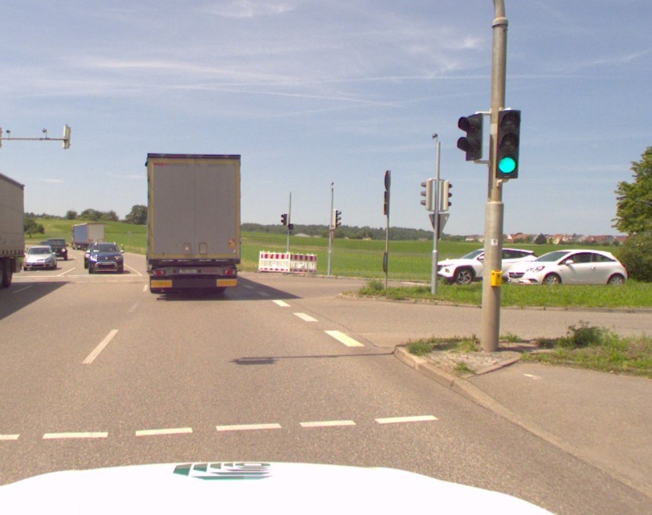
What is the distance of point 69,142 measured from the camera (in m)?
21.4

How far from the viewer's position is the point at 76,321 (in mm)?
11492

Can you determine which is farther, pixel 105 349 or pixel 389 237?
pixel 389 237

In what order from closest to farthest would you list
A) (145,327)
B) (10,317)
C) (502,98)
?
1. (502,98)
2. (145,327)
3. (10,317)

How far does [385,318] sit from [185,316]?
4212 millimetres

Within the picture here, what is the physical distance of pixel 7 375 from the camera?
255 inches

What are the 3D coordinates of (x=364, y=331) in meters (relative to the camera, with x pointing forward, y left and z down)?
(10.72, -0.56, 1.27)

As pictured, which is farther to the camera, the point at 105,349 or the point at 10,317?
the point at 10,317

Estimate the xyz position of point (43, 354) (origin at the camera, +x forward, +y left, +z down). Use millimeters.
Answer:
(7759, 3968, 1359)

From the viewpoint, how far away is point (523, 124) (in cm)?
824

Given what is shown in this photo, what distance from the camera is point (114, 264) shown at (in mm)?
28899

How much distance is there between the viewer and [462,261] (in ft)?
86.9

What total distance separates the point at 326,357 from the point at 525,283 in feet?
44.2

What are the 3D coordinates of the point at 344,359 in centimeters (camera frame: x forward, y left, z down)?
(804, -16, 132)

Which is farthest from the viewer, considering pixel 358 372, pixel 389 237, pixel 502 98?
pixel 389 237

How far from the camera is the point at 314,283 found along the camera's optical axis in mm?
24394

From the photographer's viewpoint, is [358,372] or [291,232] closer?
[358,372]

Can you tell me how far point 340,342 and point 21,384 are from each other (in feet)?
15.8

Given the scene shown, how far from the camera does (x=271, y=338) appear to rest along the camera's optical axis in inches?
388

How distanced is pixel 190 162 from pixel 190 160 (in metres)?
0.06

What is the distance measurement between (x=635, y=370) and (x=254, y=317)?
7097 millimetres

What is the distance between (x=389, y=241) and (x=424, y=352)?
9945mm

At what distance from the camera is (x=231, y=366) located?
7.42m
